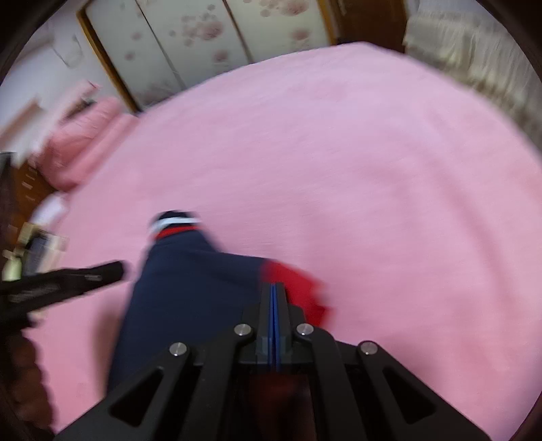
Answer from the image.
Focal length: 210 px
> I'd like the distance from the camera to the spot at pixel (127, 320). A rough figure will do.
147 mm.
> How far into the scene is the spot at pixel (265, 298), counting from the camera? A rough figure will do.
101 mm.
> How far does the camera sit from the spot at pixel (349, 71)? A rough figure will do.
377 mm.
